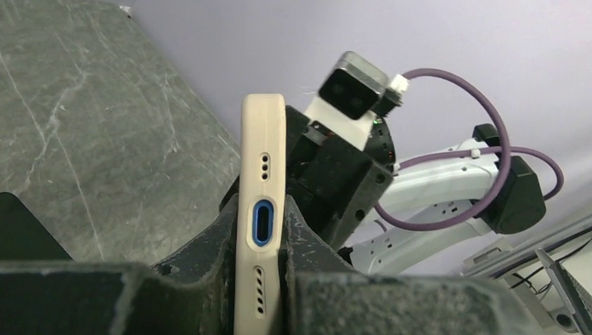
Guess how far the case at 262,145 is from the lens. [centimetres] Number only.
9.9
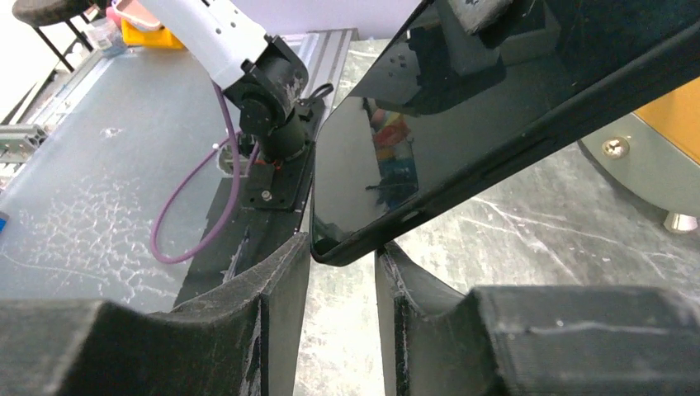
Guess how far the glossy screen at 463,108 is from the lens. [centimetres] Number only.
10.6
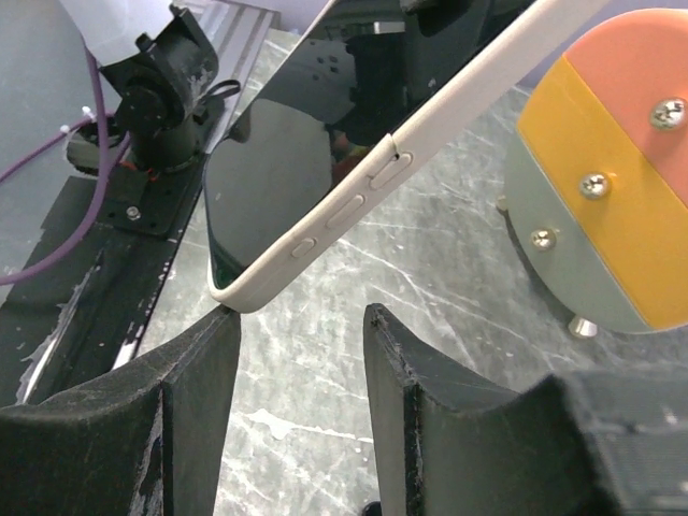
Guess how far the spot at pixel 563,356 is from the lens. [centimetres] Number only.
44.7
